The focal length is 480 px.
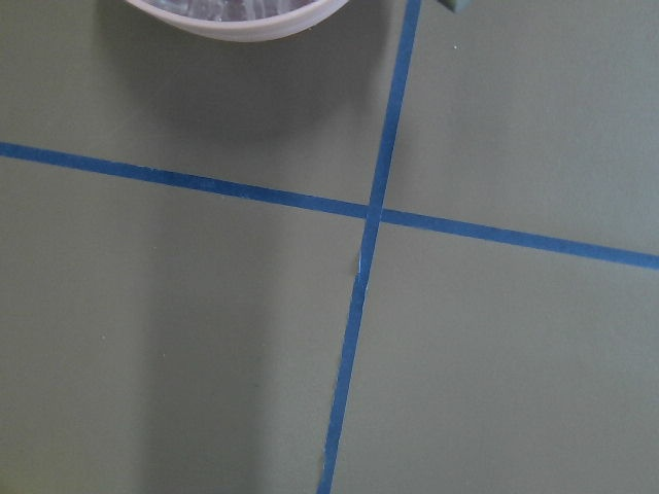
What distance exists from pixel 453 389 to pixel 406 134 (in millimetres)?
190

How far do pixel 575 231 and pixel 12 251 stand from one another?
0.41 m

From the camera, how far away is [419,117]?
0.34 m

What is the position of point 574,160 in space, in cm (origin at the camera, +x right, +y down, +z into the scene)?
(17.4, -6.1, 34.1)

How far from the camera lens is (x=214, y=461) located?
0.35 m

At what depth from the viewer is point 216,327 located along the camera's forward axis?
13.72 inches

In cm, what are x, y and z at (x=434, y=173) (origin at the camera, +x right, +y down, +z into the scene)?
(7.4, -5.2, 34.1)

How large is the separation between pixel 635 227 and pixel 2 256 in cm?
46.0

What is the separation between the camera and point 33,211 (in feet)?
1.12

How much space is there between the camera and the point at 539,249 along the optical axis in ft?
1.13

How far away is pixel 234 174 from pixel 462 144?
0.541 feet

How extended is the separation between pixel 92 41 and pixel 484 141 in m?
0.29

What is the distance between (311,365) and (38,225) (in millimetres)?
222

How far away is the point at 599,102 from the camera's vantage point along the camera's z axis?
33.8 centimetres

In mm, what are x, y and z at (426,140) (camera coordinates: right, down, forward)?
(68, -75, 340)

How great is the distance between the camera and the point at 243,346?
34.9 centimetres

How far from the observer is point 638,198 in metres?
0.34

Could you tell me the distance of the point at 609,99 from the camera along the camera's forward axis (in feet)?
1.11
